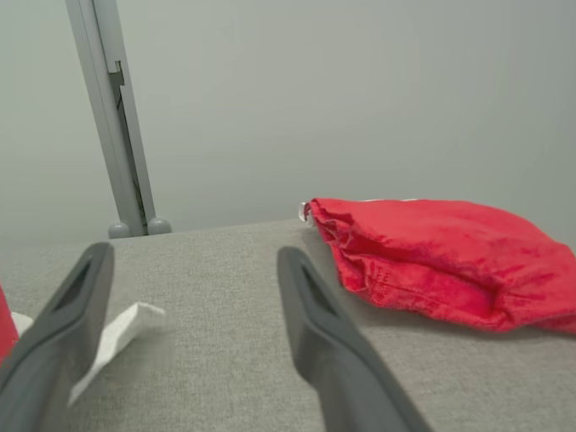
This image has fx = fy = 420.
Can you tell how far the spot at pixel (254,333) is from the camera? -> It's 264 millimeters away.
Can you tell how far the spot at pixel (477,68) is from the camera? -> It's 662 millimeters away.
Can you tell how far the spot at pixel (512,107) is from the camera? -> It's 697 millimeters away.
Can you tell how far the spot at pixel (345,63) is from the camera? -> It's 625 millimeters away.
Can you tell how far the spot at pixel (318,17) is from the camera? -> It's 590 millimeters away.
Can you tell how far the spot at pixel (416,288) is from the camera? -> It's 266 millimeters away.
